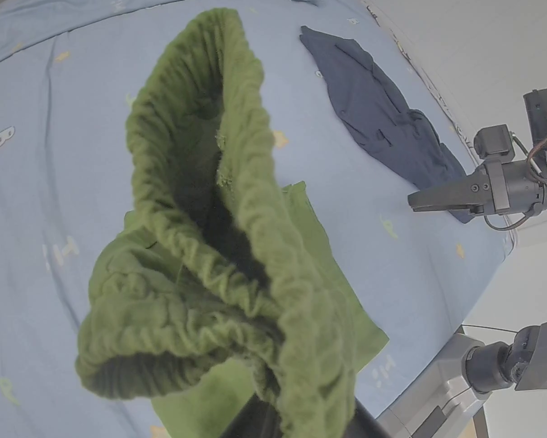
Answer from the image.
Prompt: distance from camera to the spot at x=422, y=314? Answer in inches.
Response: I'd estimate 13.1 inches.

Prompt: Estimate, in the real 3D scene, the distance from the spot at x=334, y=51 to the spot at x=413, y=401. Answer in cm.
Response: Best guess: 76.0 centimetres.

